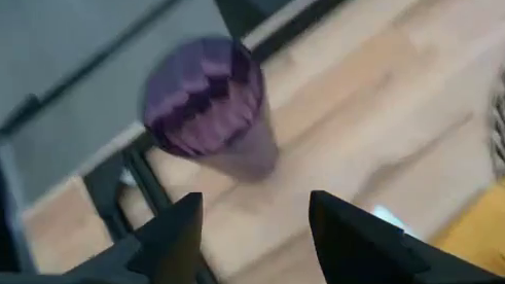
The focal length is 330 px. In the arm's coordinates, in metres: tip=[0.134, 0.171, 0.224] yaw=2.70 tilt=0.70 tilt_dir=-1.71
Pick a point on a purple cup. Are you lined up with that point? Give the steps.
Purple cup: at (207, 107)
Going straight down, the gripper lands at: (301, 241)
Error right in the image ≈ -0.047 m
Error up in the image ≈ 0.078 m
Image right, in the arm's axes = (cos(yaw), sin(yaw)) = (cos(2.70), sin(2.70)) = (-0.904, 0.427)
Image up, in the arm's axes = (-sin(yaw), cos(yaw)) = (-0.427, -0.904)
Move = error right × image right + error up × image up = -0.047 × (-0.904, 0.427) + 0.078 × (-0.427, -0.904) = (0.009, -0.091) m
Target = tip + move = (0.134, 0.171) + (0.009, -0.091) = (0.143, 0.080) m
Distance to move = √(0.009² + (-0.091)²) = 0.091 m
Lined up (within 0.02 m)? 0.091 ≥ 0.02, so no
